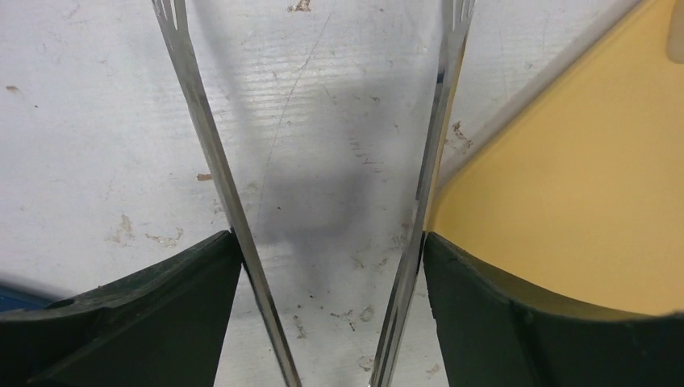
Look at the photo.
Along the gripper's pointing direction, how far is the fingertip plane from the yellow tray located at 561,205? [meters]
Roughly 0.031 meters.
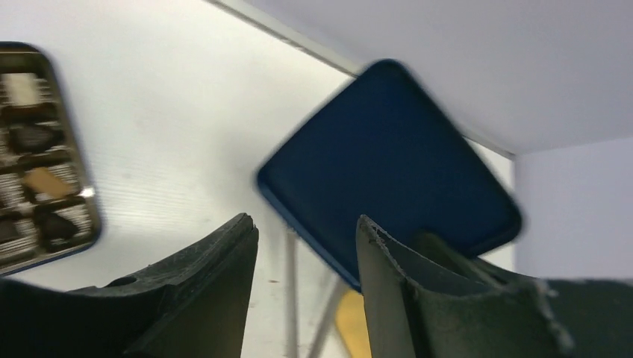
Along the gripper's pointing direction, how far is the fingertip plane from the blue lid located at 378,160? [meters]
Roughly 0.107 meters.
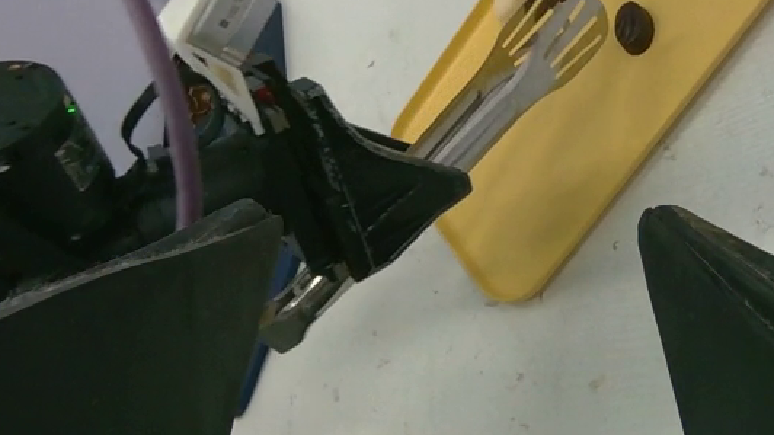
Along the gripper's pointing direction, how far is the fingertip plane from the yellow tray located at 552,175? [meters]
Roughly 0.177 meters.
